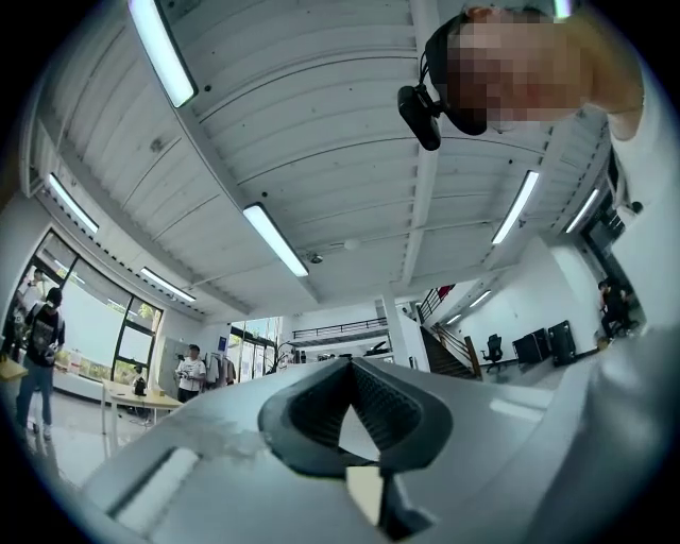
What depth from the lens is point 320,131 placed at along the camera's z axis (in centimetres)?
90.1

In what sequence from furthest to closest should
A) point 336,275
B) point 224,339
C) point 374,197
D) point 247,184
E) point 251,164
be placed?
point 224,339
point 336,275
point 374,197
point 247,184
point 251,164

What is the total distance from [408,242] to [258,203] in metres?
1.744

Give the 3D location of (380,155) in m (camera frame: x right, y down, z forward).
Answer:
(0.298, -0.973, 1.089)

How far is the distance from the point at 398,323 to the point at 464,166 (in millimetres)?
2238

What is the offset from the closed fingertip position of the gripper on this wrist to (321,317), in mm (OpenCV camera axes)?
(-661, 1135, 4479)

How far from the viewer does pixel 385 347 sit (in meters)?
2.220

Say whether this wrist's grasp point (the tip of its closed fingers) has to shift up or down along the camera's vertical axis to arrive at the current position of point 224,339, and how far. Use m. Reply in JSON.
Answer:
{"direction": "down", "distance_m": 1.508}

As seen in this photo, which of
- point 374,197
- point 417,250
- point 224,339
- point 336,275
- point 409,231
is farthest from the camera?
point 224,339

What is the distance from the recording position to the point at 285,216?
1.474 meters

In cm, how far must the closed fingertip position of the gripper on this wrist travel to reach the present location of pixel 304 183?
144.6

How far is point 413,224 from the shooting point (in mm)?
1671

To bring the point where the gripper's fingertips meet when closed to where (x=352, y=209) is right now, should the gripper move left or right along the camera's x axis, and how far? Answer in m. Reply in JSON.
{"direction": "right", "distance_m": 0.077}

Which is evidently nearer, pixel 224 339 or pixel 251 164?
pixel 251 164

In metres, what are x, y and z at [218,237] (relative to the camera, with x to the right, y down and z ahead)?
(-1.438, -0.452, 1.539)

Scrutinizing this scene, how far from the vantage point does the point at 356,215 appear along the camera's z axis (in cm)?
157.1

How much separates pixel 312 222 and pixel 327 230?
186 millimetres

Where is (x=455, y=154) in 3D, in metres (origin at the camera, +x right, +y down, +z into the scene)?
(0.986, -1.083, 1.041)

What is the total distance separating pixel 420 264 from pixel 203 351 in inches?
184.89

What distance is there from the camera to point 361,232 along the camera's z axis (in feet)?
5.816

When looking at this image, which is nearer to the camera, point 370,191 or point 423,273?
point 370,191

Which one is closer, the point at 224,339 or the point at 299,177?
the point at 299,177

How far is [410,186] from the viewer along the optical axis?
1.336m

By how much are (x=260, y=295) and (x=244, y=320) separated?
0.851 m

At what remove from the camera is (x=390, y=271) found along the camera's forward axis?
2537 millimetres

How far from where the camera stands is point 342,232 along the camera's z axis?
1740mm

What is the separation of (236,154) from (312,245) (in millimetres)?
1197
